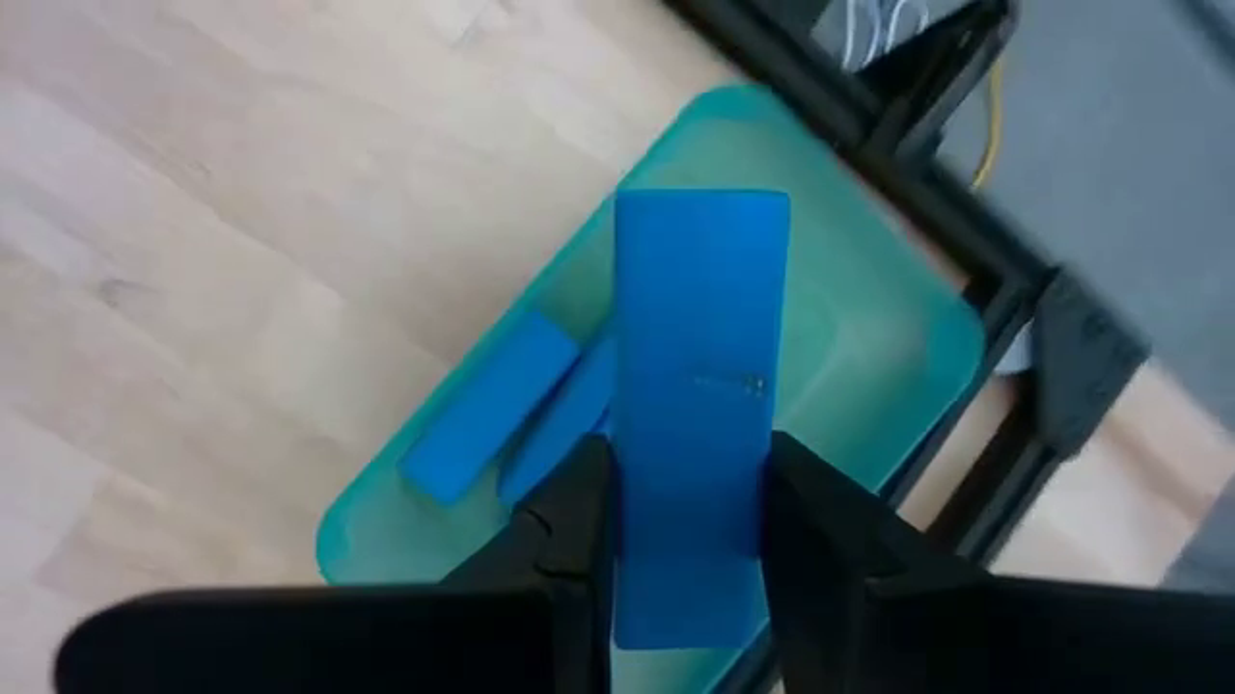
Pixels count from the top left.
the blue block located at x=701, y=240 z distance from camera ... 0.07 metres.
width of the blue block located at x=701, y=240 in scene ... 0.02 metres.
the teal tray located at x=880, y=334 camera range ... 0.25 metres.
